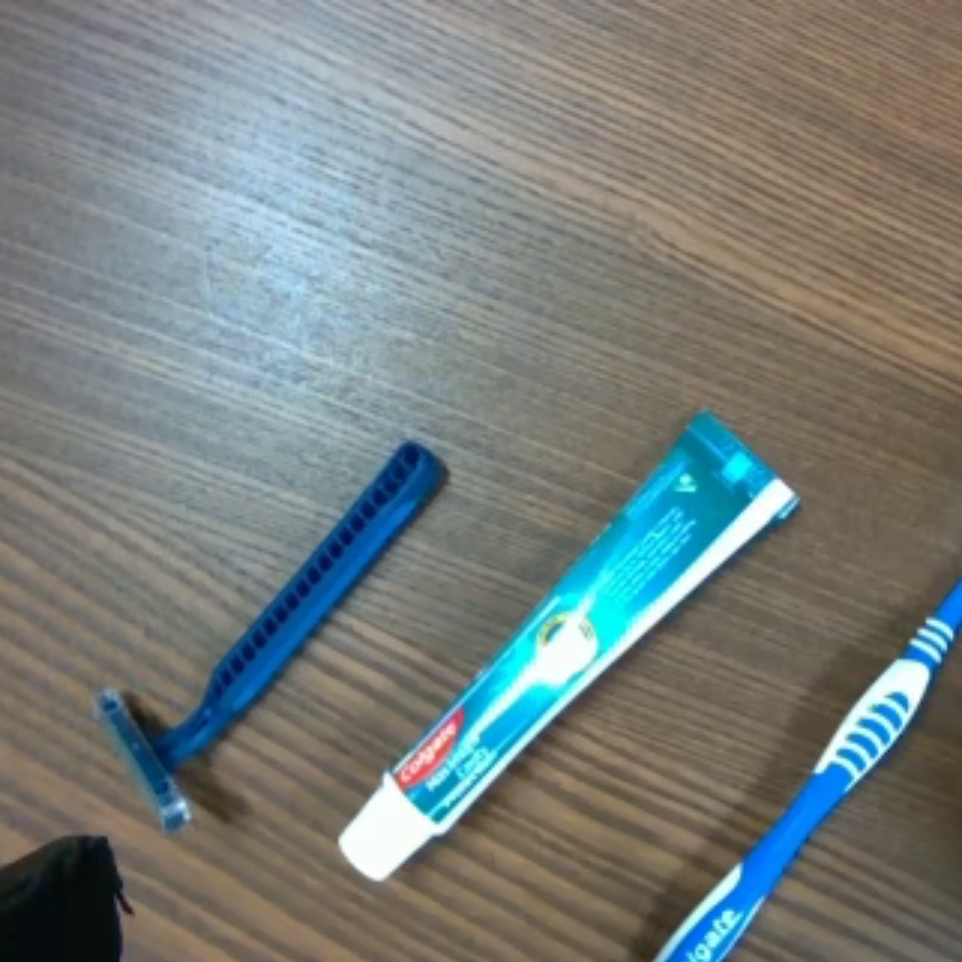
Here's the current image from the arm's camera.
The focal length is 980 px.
<question>Would turning the camera to the left make the toothpaste drift toward the edge of the frame?
[a] no
[b] yes</question>
<answer>[b]</answer>
<question>If the toothpaste were shoved to the left across the picture, would it head toward the middle or the edge?
[a] the edge
[b] the middle</question>
<answer>[b]</answer>
